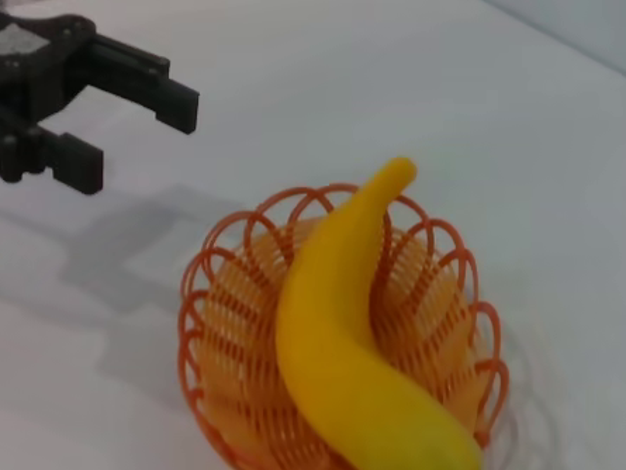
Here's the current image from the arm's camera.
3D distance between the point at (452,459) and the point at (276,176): 26 cm
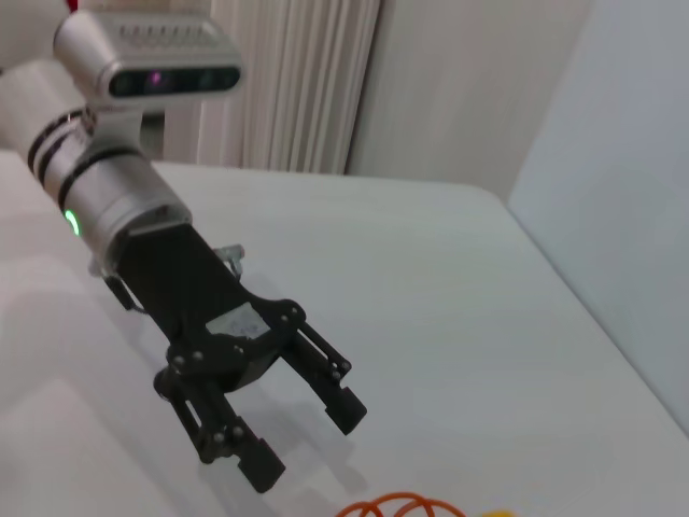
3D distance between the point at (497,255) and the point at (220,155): 117 cm
